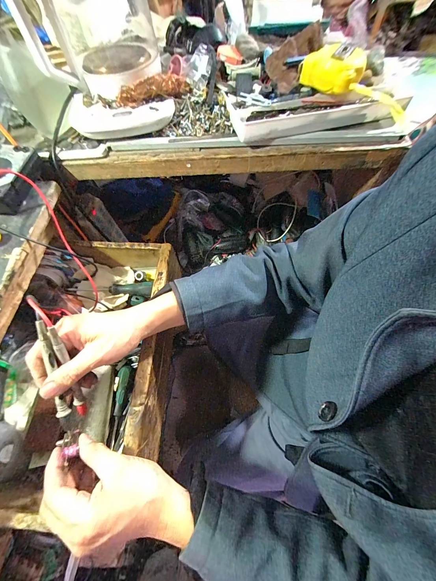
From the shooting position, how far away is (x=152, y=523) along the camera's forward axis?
23.7 cm

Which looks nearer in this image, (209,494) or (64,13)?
(209,494)

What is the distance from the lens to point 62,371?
0.257 m

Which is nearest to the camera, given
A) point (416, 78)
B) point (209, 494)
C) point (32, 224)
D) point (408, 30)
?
point (209, 494)

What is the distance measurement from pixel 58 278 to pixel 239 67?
0.493 m

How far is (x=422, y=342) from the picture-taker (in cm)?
18.8

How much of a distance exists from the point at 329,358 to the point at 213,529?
0.678 ft

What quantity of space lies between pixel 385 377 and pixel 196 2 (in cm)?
184.7

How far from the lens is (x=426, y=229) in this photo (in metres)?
0.191

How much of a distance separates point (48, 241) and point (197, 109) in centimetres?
33.8

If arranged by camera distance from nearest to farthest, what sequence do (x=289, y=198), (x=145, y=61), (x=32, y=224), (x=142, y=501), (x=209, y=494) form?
(x=142, y=501), (x=209, y=494), (x=32, y=224), (x=145, y=61), (x=289, y=198)

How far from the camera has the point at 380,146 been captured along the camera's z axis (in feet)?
1.192

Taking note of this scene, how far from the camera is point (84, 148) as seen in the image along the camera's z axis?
399 millimetres

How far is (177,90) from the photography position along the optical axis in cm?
39.5

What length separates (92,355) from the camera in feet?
0.863

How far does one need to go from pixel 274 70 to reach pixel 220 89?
9.0 cm

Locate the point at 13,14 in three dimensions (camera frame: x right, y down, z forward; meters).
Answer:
(-0.263, -0.355, 0.309)

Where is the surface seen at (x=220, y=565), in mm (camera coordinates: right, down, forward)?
(2, 260, 228)

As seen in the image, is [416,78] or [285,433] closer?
[285,433]

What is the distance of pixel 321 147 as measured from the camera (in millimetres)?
371

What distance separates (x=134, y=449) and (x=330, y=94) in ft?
1.885

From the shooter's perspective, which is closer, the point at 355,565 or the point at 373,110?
the point at 355,565

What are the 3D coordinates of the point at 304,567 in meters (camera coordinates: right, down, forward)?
(0.086, 0.273, 0.237)
